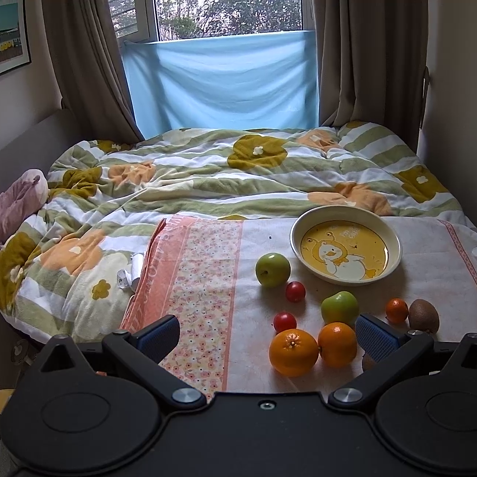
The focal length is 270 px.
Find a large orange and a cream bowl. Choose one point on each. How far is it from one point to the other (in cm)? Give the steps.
Large orange: at (292, 348), depth ≈ 30.9 cm
Cream bowl: at (317, 216), depth ≈ 52.3 cm
Offset across the image ≈ 19.7 cm
Depth offset = 52.3 - 30.9 = 21.4 cm
Straight-line distance = √(offset across the image² + depth offset²) = √(19.7² + 21.4²) = 29.1 cm
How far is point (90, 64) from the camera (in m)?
1.006
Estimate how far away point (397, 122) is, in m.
1.309
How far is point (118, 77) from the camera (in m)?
1.165
